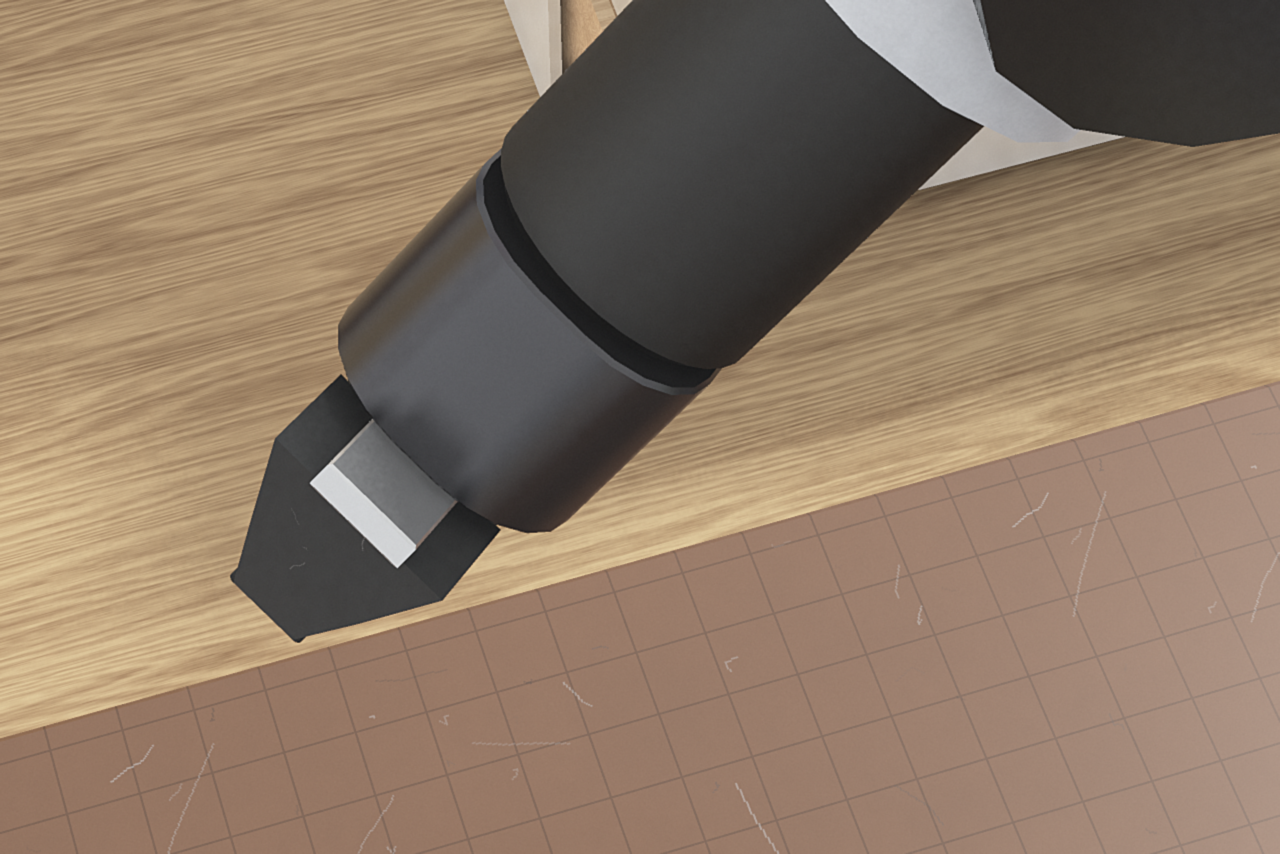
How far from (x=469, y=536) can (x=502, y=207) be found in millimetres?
59

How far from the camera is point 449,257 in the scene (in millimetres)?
603

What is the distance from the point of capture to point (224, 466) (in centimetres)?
166.4

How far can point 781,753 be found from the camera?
32.13 inches

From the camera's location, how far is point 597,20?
1.634 m

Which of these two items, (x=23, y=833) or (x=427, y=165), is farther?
(x=427, y=165)

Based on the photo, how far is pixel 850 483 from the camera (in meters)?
1.659

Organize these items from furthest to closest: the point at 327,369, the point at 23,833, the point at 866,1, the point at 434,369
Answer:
the point at 327,369 → the point at 23,833 → the point at 434,369 → the point at 866,1

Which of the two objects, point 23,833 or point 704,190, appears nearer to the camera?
point 704,190

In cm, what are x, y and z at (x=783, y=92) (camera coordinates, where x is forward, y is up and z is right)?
(57.1, 5.3, 2.3)

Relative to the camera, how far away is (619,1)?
1.570 m

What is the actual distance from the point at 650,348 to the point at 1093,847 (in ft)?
0.823

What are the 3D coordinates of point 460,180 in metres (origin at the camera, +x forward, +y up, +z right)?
(1.752, 0.121, -0.088)

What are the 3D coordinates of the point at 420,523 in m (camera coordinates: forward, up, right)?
(0.604, -0.016, -0.037)

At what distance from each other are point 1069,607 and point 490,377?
0.270 m

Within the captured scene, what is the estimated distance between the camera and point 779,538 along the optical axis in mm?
846

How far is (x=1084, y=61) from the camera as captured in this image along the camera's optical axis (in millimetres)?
541

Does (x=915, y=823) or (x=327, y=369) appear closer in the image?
(x=915, y=823)

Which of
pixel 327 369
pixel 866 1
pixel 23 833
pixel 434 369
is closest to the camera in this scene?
pixel 866 1

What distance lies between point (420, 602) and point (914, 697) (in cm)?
24.0

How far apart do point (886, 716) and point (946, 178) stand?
0.941 meters

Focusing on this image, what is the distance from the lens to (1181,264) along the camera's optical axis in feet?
5.661

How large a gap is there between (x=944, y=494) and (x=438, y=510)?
26.5 centimetres
